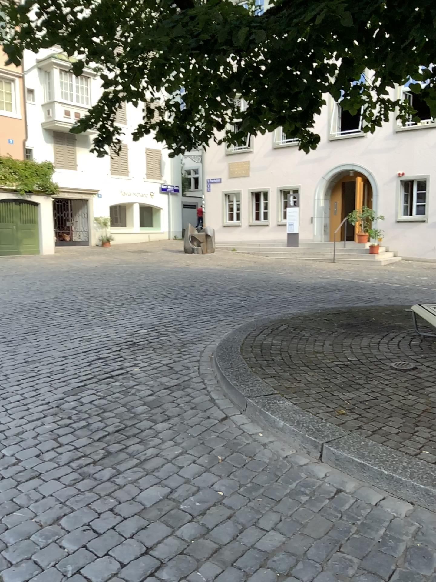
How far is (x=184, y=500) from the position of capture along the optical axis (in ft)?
8.11

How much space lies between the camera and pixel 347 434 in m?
2.96

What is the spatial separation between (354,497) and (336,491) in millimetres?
101

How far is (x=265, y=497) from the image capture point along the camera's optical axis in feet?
8.13

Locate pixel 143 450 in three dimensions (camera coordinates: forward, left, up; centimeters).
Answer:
(301, 47, -100)

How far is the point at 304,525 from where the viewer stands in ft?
7.41

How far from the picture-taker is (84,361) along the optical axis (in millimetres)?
4801

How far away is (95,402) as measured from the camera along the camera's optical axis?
12.5 feet

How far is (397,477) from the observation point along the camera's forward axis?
8.27 feet

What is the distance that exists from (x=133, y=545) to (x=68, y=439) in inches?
48.1

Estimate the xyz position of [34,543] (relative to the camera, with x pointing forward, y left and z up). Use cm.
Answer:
(218, 83, -114)

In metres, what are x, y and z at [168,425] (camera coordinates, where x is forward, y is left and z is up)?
(3.38, 0.36, -0.95)

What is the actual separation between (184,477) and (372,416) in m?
1.37

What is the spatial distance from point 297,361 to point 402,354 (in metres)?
1.06

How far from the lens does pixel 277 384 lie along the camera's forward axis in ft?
12.9

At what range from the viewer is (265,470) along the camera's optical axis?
2734mm
